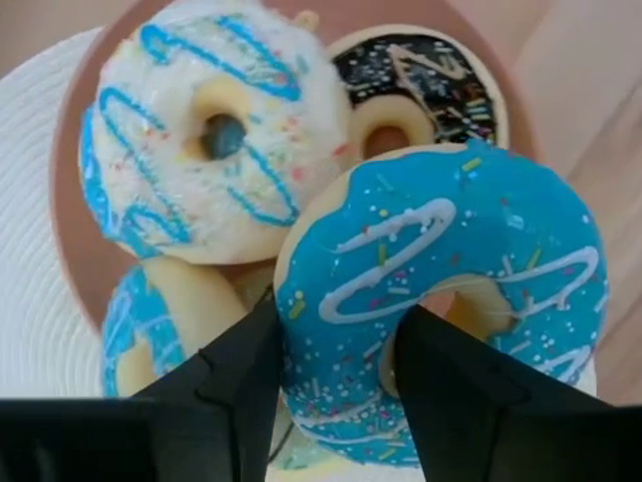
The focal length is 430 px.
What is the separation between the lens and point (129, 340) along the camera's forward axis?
13.2 cm

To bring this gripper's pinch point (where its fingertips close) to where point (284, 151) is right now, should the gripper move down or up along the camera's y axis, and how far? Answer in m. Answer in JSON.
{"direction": "up", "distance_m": 0.044}

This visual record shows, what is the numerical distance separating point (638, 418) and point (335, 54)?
0.131 metres

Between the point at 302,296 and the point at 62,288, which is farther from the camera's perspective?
the point at 62,288

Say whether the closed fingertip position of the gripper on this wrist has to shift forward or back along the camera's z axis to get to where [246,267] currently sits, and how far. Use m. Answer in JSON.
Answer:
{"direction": "forward", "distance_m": 0.027}

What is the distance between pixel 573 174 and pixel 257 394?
158mm

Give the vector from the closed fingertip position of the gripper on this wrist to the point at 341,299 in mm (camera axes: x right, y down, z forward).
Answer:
(-1, -9, -25)

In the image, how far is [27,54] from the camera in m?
0.191

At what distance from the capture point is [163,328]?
0.126m

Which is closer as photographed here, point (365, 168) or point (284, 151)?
point (365, 168)

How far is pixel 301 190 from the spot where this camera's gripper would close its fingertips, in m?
0.037

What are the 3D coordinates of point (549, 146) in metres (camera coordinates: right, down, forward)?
(0.089, -0.037, 0.173)

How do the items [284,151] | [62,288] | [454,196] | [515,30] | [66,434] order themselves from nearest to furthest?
[66,434] → [454,196] → [284,151] → [515,30] → [62,288]

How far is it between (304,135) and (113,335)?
0.090 meters

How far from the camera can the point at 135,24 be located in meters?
0.166

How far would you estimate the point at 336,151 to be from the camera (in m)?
0.119

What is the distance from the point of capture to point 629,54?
0.164 metres

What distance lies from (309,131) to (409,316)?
0.182 ft

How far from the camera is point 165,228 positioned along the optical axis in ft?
0.418

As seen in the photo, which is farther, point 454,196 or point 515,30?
point 515,30

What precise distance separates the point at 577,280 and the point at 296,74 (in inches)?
3.26

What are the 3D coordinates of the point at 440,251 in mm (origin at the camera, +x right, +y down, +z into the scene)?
(22, 2, 82)

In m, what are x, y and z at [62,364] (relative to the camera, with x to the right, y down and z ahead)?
(-0.136, 0.065, 0.219)

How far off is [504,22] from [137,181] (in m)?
0.145

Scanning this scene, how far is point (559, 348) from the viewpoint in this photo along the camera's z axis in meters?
0.097

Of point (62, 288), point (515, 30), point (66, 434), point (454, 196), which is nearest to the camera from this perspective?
point (66, 434)

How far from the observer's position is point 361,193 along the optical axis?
8.2 cm
